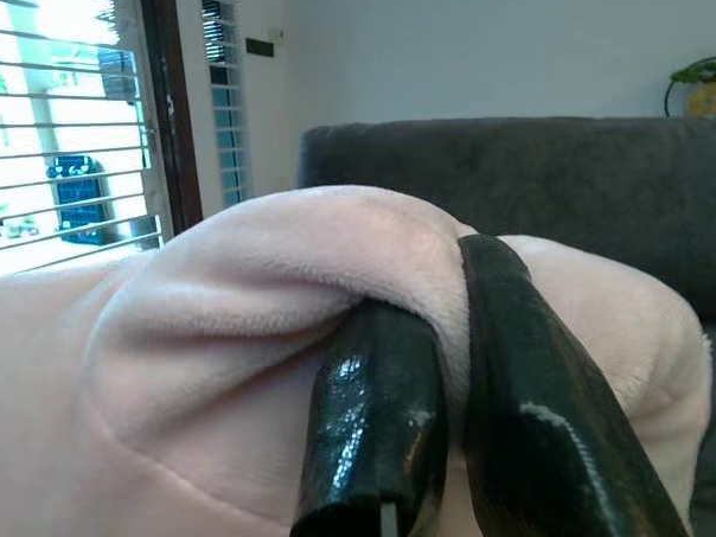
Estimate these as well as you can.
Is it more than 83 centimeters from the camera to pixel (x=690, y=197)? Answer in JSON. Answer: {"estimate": false}
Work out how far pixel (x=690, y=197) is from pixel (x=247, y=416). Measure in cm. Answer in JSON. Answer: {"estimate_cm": 57.7}
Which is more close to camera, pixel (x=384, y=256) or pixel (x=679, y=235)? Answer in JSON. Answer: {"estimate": "pixel (x=384, y=256)"}
